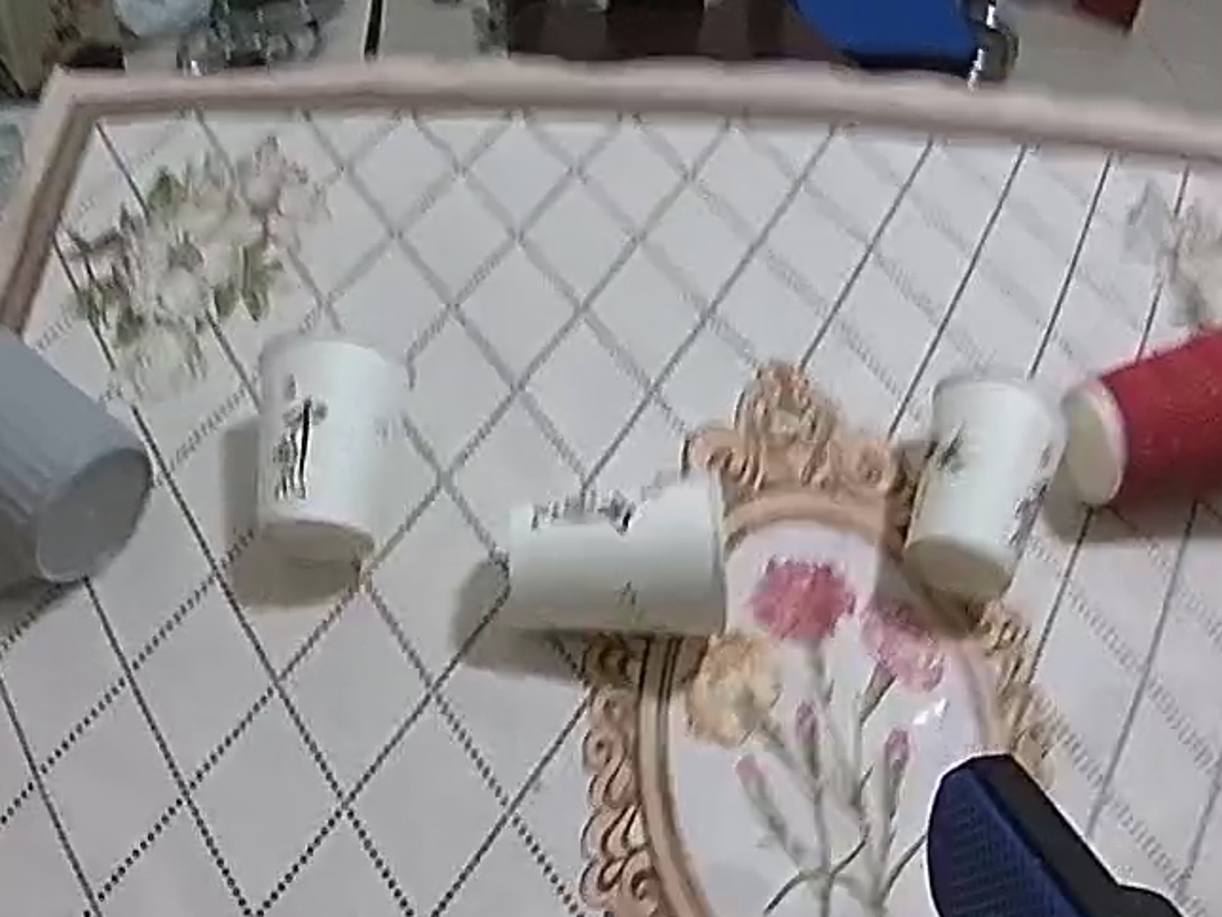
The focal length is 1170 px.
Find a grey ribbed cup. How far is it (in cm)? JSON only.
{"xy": [29, 458], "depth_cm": 48.7}
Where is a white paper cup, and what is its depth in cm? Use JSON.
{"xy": [598, 561], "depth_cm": 47.3}
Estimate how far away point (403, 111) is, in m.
0.720
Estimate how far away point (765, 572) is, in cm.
53.1
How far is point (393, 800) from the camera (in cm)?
47.4
